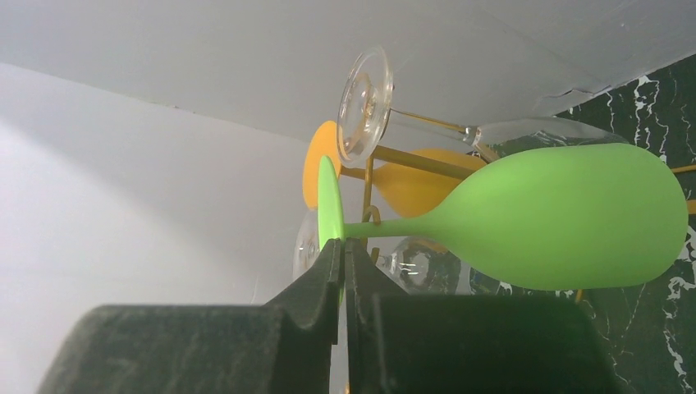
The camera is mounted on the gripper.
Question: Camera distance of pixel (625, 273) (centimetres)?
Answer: 16.8 cm

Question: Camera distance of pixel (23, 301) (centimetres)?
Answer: 49.3 cm

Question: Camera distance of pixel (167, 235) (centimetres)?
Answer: 57.6 cm

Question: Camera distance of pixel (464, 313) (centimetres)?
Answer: 3.3 cm

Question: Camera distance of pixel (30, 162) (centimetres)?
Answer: 52.2 cm

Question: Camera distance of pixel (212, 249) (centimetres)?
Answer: 59.9 cm

